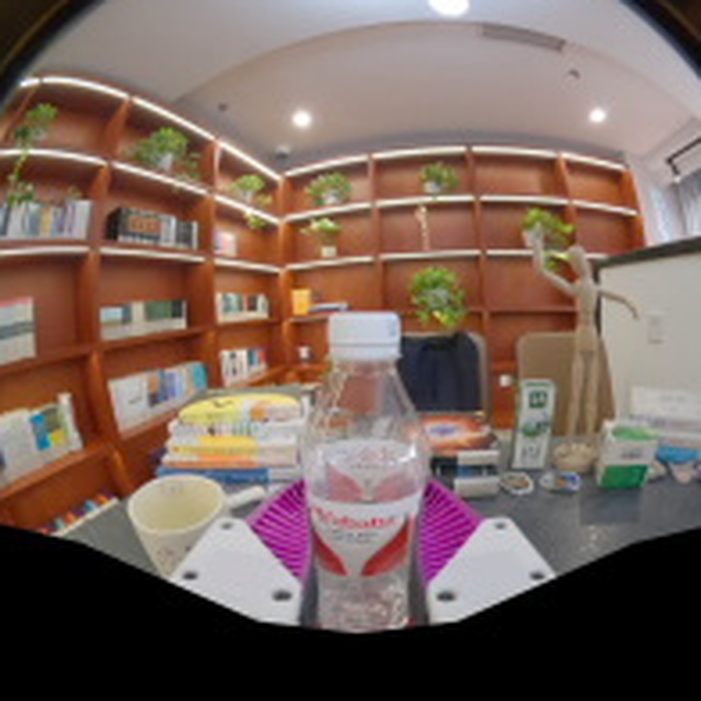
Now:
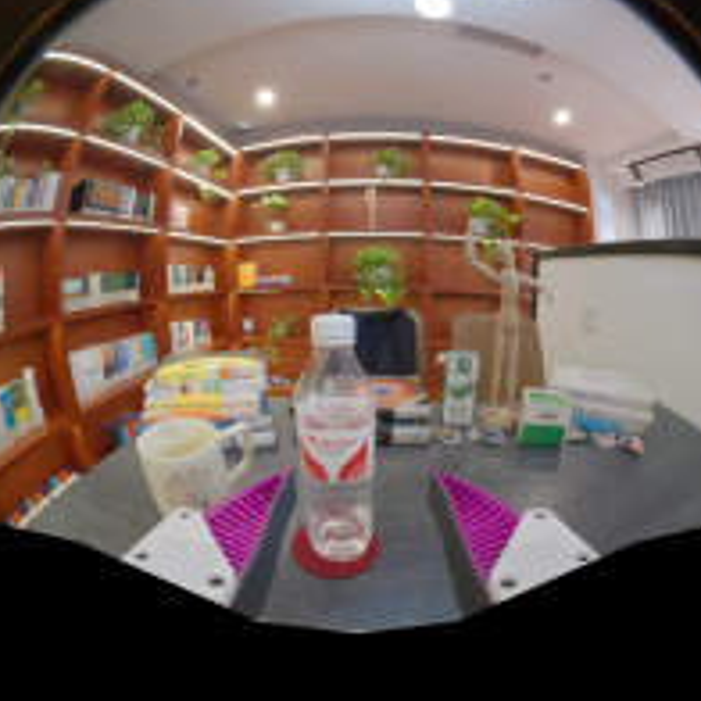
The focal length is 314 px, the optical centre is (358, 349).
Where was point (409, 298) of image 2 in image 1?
[469, 320]
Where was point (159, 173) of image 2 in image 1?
[199, 200]
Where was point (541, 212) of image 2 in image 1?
[593, 219]
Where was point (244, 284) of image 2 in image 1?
[299, 311]
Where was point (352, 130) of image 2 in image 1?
[395, 148]
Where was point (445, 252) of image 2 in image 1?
[502, 268]
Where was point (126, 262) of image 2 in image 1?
[172, 291]
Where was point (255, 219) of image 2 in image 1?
[306, 245]
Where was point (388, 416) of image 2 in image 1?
[449, 464]
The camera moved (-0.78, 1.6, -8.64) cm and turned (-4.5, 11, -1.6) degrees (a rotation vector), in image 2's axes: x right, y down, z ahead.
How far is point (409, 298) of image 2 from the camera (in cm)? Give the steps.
Same point in image 1: (469, 320)
Lens distortion: small
With the camera's turn undone = (469, 320) rotated by (4.5, -11, 1.6) degrees = (407, 299)
Shift in x = 407 - 409 = -2 px, too small to triangulate
Depth ≈ 245.4 cm
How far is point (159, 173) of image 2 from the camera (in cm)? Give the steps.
Same point in image 1: (199, 200)
Lens distortion: too large to triangulate
Depth ≈ 141.2 cm
